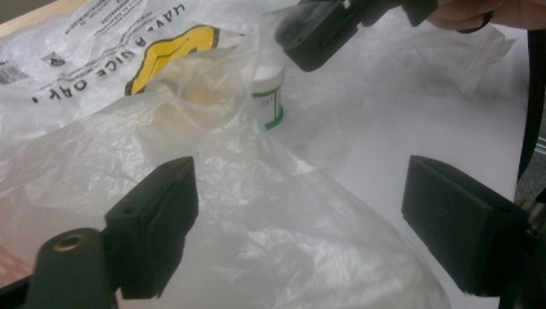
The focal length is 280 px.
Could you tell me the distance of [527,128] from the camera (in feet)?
0.783

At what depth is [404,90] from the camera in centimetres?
26.5

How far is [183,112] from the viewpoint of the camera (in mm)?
219

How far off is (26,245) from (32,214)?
0.064ft

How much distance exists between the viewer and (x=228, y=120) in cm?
22.1

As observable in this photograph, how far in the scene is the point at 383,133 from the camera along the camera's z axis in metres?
0.235

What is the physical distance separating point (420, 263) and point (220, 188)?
0.140 m

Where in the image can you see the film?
(267,97)

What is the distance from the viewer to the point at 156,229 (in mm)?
71

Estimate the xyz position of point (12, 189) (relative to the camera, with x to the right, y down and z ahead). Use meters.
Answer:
(-0.176, 0.024, 0.187)

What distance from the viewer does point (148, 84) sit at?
244 mm

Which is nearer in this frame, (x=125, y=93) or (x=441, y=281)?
(x=441, y=281)

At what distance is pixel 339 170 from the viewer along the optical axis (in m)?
0.213

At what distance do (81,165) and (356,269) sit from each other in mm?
198

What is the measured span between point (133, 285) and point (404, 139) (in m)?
0.222

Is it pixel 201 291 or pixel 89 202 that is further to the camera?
pixel 89 202

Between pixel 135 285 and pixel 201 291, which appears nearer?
pixel 135 285

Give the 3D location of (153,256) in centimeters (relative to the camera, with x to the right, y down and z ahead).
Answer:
(-3.0, 2.5, 6.9)
